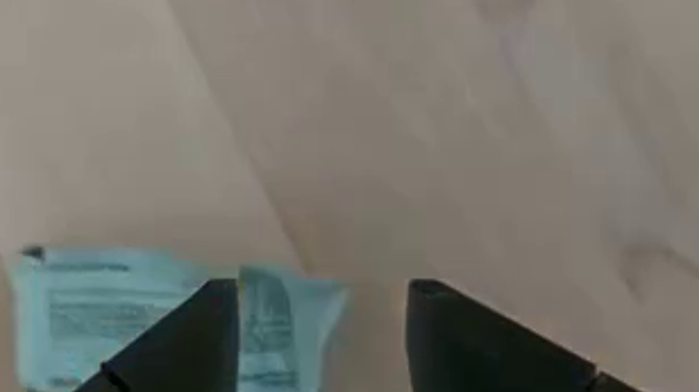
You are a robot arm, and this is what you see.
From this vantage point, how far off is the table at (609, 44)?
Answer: About 12.7 centimetres.
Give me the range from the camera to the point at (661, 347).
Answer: It's about 12.5 centimetres away.
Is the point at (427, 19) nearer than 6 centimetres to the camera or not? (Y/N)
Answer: N
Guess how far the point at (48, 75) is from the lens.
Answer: 12.0 centimetres from the camera.
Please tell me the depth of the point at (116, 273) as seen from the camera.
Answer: Its depth is about 11.9 centimetres.
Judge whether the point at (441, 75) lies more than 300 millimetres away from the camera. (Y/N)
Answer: N
